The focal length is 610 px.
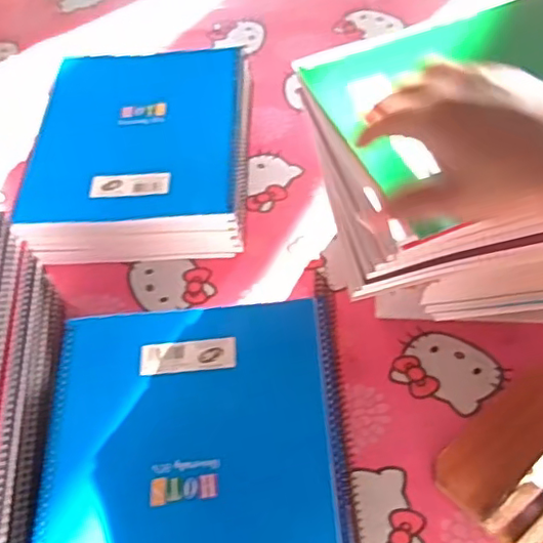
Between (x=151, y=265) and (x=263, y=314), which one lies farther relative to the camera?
(x=151, y=265)

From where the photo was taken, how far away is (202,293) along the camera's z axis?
1.915ft

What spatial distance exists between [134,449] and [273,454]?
0.098 metres

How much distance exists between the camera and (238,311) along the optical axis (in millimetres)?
496

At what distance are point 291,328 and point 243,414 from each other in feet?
0.262

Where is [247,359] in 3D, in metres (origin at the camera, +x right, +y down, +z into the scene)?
(-0.018, 0.070, 0.465)

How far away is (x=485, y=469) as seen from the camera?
1.449 feet

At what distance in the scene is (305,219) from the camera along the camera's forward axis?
0.626 m

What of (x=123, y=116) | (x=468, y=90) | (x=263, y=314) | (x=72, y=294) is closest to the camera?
(x=468, y=90)

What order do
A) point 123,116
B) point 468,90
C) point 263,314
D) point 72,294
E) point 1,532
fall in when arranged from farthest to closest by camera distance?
point 123,116, point 72,294, point 263,314, point 1,532, point 468,90

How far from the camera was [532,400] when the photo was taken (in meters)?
0.479

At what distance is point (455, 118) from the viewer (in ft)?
0.989

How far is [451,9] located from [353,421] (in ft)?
2.002

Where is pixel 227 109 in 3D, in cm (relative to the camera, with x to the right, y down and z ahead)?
(-4.1, -15.6, 64.8)

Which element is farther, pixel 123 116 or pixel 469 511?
pixel 123 116

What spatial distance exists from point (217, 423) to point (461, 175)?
0.243 meters

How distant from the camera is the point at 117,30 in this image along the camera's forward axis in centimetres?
88.5

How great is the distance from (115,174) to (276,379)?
0.274 m

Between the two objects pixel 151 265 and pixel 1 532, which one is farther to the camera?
pixel 151 265

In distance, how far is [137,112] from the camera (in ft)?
2.182

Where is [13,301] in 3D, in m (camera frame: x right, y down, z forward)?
(-0.199, 0.027, 0.488)

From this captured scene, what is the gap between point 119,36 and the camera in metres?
0.876

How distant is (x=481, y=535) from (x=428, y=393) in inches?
4.79
